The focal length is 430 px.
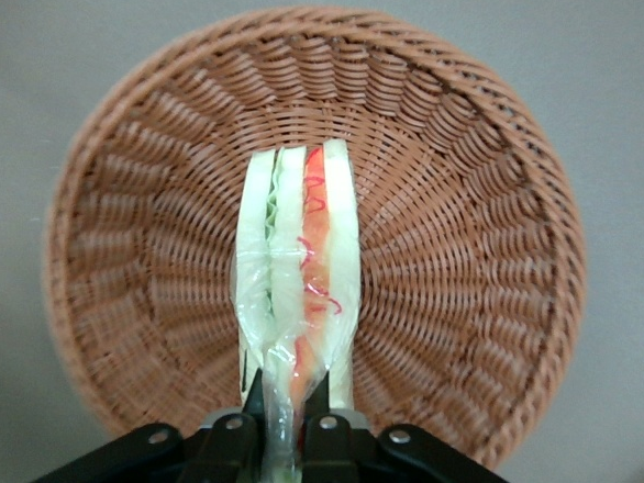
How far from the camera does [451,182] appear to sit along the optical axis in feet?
0.84

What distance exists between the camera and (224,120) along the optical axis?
0.26m

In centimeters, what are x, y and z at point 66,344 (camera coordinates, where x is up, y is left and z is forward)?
(-6.0, 14.8, 24.5)

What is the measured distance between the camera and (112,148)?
0.23 metres

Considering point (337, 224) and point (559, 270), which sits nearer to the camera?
point (337, 224)

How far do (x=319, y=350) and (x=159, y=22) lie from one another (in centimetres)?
23.2

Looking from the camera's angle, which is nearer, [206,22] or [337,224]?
[337,224]

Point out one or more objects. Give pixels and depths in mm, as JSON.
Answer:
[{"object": "sandwich", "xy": [299, 270], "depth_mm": 159}, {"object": "basket", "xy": [466, 204], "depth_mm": 260}]

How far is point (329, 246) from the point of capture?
16.4cm

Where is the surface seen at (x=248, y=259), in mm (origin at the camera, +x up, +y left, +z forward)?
(-7, 28, 162)

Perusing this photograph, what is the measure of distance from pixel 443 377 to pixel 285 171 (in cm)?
17.7

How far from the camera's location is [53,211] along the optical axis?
0.755 ft

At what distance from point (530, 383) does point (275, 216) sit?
0.17 meters

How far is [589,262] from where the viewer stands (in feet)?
0.91

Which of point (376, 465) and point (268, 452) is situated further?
point (268, 452)

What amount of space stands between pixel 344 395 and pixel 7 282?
0.892 ft

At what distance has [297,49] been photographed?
220 millimetres

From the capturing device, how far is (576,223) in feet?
0.70
